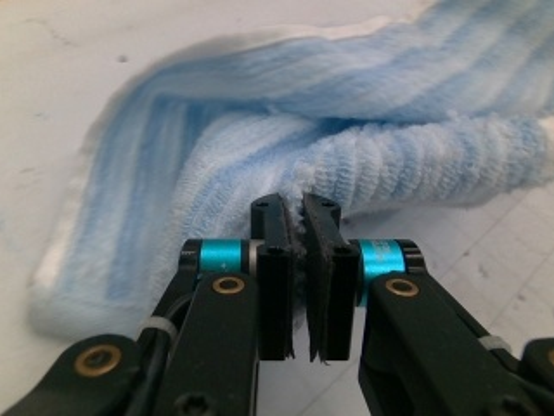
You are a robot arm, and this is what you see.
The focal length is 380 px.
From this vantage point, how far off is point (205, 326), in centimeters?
It's roughly 6 cm from the lens.
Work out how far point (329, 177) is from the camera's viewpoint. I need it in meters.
0.13 m from the camera.
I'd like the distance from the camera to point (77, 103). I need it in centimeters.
Close to 18 cm.
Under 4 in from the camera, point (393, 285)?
Yes.
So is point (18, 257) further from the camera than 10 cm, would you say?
Yes.
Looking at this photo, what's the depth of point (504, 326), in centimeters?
15 cm, roughly.
